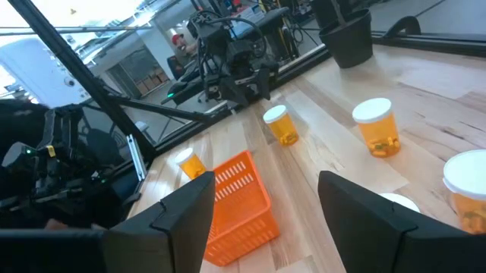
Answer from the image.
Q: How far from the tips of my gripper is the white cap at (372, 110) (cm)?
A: 24.3 centimetres
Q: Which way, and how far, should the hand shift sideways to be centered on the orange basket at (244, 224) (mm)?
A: Left by 11 millimetres
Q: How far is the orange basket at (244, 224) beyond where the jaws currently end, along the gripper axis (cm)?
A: 12.4 centimetres
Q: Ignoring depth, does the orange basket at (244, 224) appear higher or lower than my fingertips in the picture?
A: Lower
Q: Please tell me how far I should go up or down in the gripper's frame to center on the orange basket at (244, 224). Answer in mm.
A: Down by 130 millimetres
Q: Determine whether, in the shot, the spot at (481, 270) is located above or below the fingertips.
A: Below
